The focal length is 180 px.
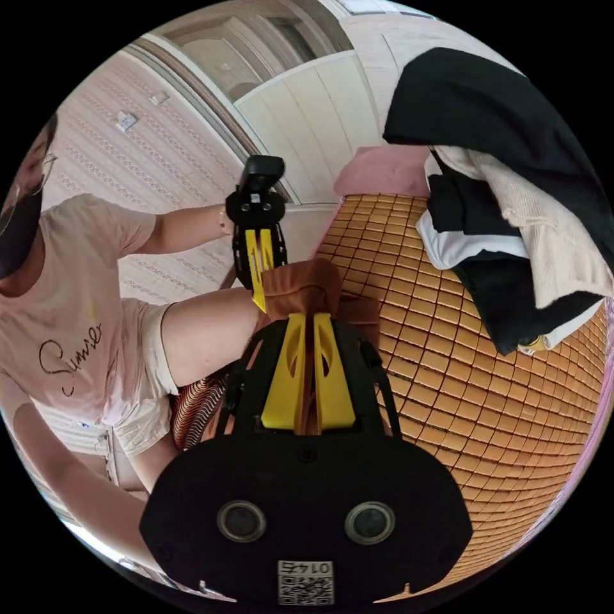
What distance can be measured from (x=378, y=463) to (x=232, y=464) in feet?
0.14

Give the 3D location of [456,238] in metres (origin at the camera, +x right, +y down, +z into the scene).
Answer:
(0.207, -0.107, 0.189)

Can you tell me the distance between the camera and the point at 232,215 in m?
0.20

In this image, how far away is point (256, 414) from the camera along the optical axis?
6.0 centimetres

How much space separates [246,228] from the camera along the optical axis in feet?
0.67

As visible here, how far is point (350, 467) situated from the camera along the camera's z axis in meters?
0.04

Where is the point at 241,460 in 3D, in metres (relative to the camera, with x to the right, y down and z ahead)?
(-0.020, 0.043, 0.042)

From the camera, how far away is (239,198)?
0.20 m

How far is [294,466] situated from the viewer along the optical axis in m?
0.04

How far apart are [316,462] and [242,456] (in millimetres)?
22

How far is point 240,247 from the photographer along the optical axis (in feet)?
0.67

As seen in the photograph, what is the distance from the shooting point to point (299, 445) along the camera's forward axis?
47 mm

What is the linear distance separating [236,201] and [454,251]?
0.31 m

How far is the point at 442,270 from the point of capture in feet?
0.83

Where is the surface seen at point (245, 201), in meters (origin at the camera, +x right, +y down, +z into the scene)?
(-0.085, -0.149, 0.202)
